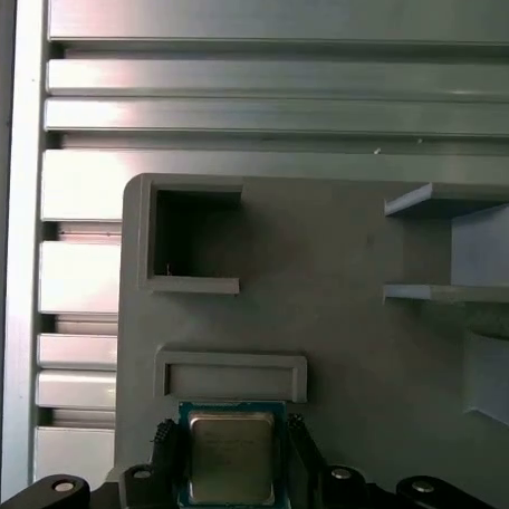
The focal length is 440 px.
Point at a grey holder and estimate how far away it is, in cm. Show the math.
Pixel: (490, 219)
Opposite edges: (457, 300), (459, 185)
Size in the image = √((459 - 457)² + (300 - 185)²) = 115 px
True size ≈ 3.8 cm
Distance from the camera = focal length · true size / size in the image = 440 · 3.8 / 115 = 14.5 cm
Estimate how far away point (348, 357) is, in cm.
17.9
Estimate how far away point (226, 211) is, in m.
0.181
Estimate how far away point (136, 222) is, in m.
0.182
